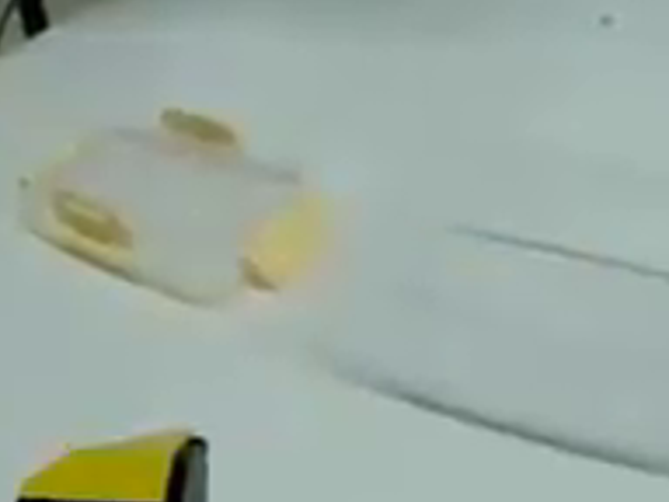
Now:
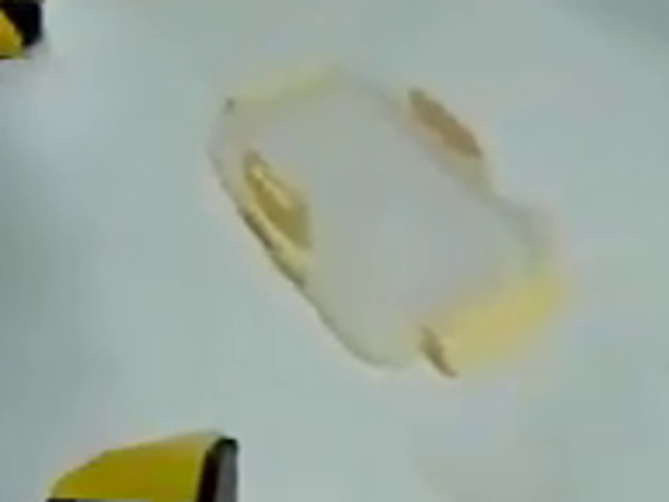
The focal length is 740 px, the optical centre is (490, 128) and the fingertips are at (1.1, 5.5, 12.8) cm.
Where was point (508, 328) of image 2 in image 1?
[307, 244]
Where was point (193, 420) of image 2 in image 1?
[137, 420]
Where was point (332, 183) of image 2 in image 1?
[127, 202]
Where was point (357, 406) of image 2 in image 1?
[210, 336]
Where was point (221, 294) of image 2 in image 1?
[74, 308]
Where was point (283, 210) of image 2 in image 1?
[100, 226]
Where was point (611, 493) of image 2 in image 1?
[444, 319]
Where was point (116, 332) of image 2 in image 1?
[6, 370]
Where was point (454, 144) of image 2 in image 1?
[210, 138]
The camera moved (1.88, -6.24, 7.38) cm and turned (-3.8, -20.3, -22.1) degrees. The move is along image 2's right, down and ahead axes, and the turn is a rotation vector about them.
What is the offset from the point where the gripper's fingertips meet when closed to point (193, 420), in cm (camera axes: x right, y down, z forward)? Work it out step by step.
In image 1: (137, 420)
Lens distortion: too large to triangulate
Depth ~ 24.2 cm
Right of the camera ~ -11.0 cm
Down from the camera ~ 10.8 cm
From the fingertips = (right, down, depth) - fingertips = (-11.0, 10.8, 24.2) - (1.1, 5.5, 12.8) = (-12.1, 5.3, 11.4) cm
Would the fingertips close on that exact spot? no
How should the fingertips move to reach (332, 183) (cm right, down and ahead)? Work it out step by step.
In image 1: (127, 202)
Lens distortion: large, but it mostly cancels out here
Without the rotation = (127, 202) rotated by (3.8, 20.3, 22.1) degrees = (417, 68)
Shift in y = 68 - 183 = -115 px
Pixels from centre = 68 - 128 = -60 px
Depth = (focal length * move down - pixels from centre * move ahead) / shift = (740 * (-6.24) - (-60) * 7.38) / (-115) = (-4617.6 - (-442.8)) / (-115) = -4174.8 / (-115) = 36.3 cm
Right of the camera = (x - centre x) * depth / focal length = (332 - 490) * 36.3 / 740 = -7.8 cm
Down from the camera = (y - centre y) * depth / focal length = (183 - 128) * 36.3 / 740 = 2.7 cm
From the fingertips = (right, down, depth) - fingertips = (-7.8, 2.7, 36.3) - (1.1, 5.5, 12.8) = (-8.9, -2.8, 23.5) cm
Would the fingertips close on that exact spot? no
